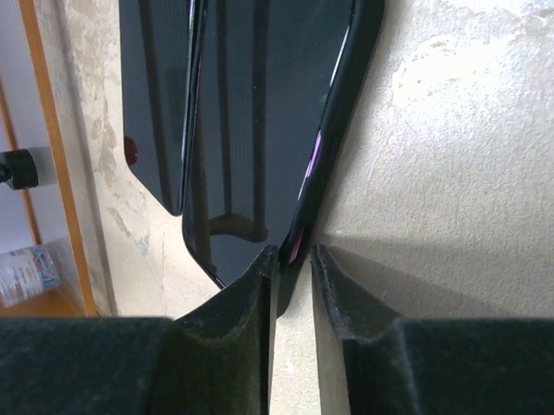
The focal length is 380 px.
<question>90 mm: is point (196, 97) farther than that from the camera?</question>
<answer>yes</answer>
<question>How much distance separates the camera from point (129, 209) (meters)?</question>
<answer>0.289 m</answer>
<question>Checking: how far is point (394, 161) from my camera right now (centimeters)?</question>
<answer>11.7 cm</answer>
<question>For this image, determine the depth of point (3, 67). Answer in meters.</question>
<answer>0.387 m</answer>
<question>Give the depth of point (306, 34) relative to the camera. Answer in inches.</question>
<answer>4.6 in</answer>
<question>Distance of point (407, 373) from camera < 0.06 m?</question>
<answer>yes</answer>
